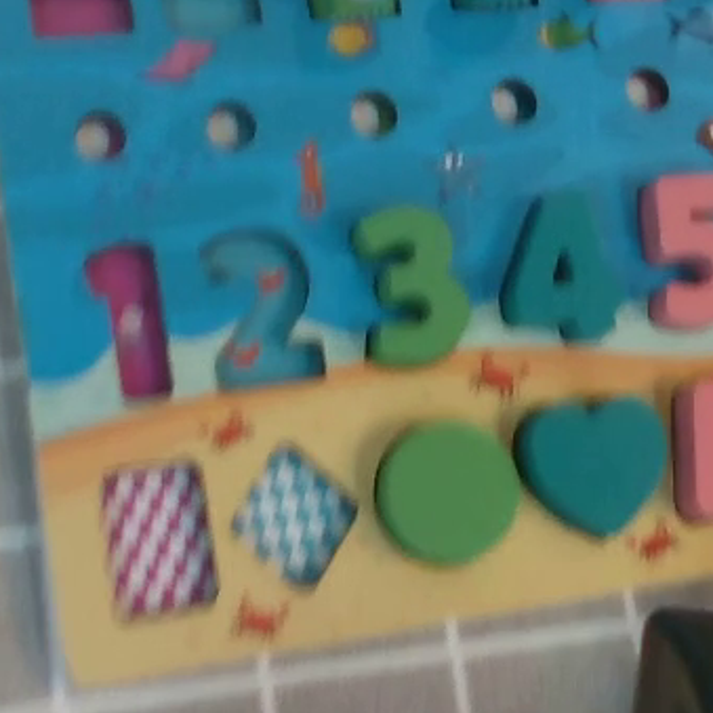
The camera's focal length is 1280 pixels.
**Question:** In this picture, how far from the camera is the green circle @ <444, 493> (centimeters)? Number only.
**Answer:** 30.5

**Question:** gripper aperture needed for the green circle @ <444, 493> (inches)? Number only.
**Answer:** 1.4

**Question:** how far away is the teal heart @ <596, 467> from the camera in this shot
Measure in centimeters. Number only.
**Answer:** 31.3

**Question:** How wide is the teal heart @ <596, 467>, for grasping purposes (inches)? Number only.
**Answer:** 1.4

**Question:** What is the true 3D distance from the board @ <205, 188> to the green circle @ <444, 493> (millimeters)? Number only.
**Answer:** 95

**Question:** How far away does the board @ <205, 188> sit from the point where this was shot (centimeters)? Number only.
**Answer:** 31.6

